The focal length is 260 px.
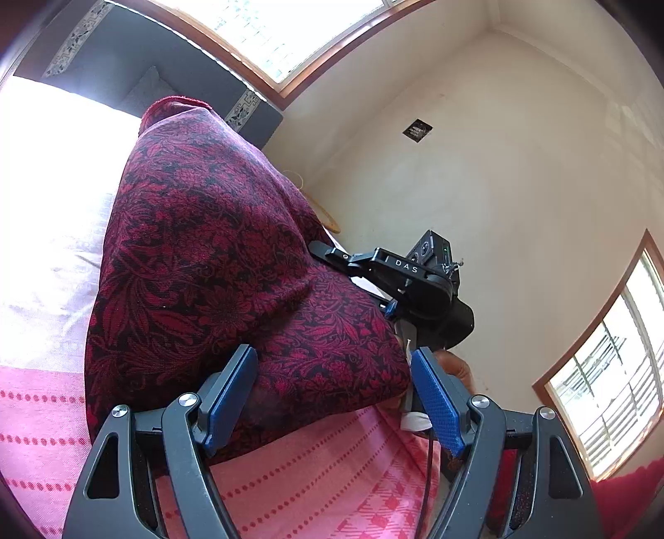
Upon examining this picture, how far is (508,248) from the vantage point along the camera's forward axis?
1.233 meters

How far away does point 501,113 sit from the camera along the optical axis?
1231 mm

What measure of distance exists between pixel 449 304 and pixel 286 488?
0.656 ft

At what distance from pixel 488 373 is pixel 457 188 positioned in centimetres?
114.5

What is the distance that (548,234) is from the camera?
3.646ft

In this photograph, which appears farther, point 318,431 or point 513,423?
point 318,431

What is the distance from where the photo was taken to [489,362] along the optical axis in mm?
1236

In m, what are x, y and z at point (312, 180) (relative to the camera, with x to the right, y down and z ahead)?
(-0.153, -0.754, 1.844)

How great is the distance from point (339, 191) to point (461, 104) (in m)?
1.173

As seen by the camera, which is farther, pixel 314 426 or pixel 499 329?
pixel 499 329

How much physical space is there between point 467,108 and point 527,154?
1.807ft

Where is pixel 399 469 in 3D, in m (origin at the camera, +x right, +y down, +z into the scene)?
(0.065, 0.186, 0.192)

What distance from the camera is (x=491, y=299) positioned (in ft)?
4.143

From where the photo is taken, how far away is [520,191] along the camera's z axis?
119.6cm

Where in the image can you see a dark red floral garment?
(216,265)

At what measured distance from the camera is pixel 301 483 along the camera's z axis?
0.120 meters

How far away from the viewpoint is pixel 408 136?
1.554 metres

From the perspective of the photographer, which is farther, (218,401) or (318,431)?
(318,431)
